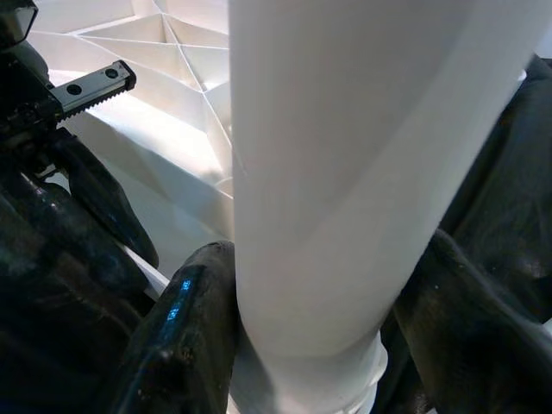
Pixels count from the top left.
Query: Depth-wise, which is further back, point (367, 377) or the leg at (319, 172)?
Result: point (367, 377)
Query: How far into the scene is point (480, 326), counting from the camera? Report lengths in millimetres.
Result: 58
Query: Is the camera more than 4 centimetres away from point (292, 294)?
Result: yep
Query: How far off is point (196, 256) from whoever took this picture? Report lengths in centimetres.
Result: 7.7
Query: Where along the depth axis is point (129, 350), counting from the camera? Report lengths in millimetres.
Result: 58
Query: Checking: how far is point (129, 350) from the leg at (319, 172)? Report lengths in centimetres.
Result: 4.3
